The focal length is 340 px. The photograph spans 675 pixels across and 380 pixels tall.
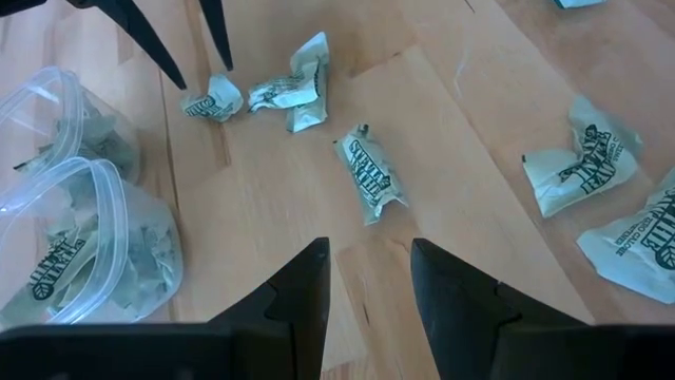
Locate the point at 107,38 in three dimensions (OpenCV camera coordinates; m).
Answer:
(-0.219, -0.145, 0.317)

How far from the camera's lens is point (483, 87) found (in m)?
0.170

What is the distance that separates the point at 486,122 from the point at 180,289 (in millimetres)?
186

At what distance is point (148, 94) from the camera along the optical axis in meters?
0.266

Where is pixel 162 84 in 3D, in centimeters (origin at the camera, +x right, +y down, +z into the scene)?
(-13.7, -8.4, 26.3)

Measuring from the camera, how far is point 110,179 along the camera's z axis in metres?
0.166

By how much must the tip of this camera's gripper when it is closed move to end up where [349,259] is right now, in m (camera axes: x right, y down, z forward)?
(-0.006, 0.013, 0.056)

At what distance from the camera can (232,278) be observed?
18.5 centimetres

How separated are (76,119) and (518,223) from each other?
24.0cm

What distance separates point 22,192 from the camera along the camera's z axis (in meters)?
0.184

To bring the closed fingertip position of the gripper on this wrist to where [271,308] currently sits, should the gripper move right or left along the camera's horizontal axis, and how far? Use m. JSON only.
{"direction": "left", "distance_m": 0.023}

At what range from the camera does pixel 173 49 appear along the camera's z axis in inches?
10.79

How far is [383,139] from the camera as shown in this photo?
0.591 feet

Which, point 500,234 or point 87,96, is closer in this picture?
point 500,234

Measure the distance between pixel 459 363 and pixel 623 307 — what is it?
9.2cm

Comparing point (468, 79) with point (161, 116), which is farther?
point (161, 116)

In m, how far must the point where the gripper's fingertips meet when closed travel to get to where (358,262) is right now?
0.055

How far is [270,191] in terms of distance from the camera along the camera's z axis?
19.4 cm

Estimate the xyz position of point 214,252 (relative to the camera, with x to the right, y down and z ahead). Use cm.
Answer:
(-7.2, 3.4, 19.4)

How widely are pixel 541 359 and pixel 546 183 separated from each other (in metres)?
0.110

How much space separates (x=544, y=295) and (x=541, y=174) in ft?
0.158

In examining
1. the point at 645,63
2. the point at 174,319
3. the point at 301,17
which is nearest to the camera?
the point at 645,63

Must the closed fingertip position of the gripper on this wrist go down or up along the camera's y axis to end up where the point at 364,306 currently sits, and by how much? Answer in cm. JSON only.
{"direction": "down", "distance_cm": 3.3}

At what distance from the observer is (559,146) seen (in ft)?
0.486

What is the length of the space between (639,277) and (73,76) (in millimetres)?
306

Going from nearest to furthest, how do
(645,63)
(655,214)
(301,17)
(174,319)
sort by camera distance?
(655,214), (645,63), (174,319), (301,17)

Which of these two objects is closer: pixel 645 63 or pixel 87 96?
pixel 645 63
